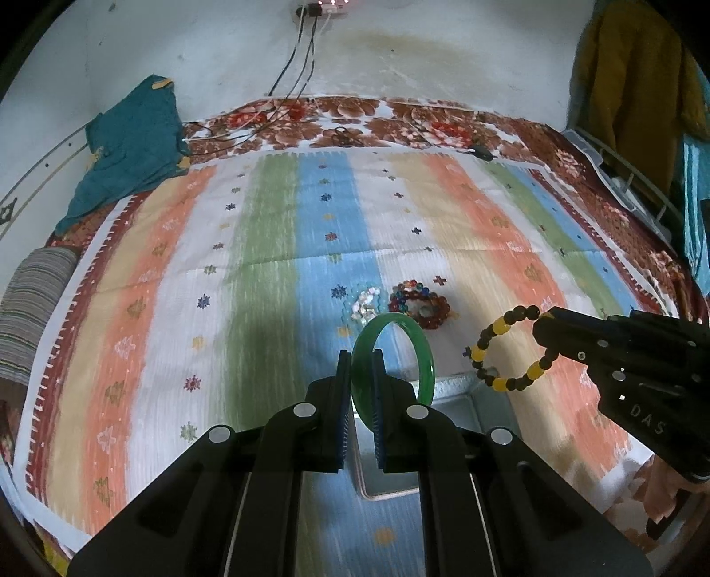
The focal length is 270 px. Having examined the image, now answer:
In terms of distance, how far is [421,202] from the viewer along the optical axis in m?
0.50

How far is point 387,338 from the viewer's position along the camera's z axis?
0.32m

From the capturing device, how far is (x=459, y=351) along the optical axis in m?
0.31

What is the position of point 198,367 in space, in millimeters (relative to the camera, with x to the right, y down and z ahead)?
(-188, 86, 269)

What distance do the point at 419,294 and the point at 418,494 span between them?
246 millimetres

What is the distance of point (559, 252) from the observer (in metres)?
0.46

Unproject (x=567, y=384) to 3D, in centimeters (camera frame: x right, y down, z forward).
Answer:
(28.1, 12.3, 27.6)

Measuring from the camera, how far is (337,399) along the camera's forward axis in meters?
0.09

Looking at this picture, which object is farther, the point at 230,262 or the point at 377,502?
the point at 230,262

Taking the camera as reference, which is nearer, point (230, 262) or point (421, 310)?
point (421, 310)

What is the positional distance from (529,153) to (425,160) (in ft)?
1.64

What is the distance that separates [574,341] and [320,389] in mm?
132

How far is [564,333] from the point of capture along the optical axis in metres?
0.12

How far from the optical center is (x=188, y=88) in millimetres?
621

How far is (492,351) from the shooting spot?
308 mm

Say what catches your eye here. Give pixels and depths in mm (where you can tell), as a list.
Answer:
- beaded bracelet (510,348)
- green bangle (392,355)
- tray (461,399): 265 mm

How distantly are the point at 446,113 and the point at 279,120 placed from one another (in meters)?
0.59

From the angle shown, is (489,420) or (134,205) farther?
(134,205)
